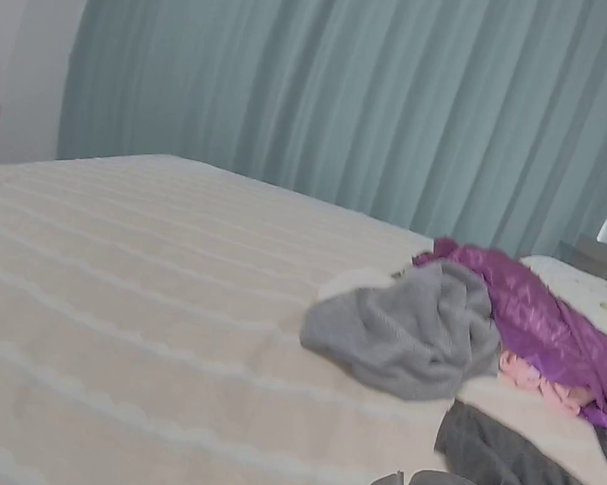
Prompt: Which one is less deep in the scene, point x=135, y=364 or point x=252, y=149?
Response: point x=135, y=364

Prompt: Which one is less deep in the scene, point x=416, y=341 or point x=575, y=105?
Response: point x=416, y=341

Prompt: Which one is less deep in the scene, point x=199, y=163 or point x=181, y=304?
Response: point x=181, y=304

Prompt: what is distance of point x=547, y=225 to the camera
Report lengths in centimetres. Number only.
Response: 131.6

